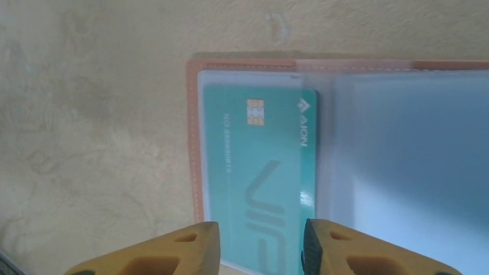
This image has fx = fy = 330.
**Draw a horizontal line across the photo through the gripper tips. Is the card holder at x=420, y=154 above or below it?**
above

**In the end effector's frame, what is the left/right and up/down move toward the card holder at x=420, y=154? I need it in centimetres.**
5 cm to the right, then 1 cm up

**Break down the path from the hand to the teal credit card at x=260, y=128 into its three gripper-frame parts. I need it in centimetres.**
0 cm to the left, then 1 cm up, then 5 cm forward

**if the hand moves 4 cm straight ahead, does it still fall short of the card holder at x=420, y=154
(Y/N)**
N

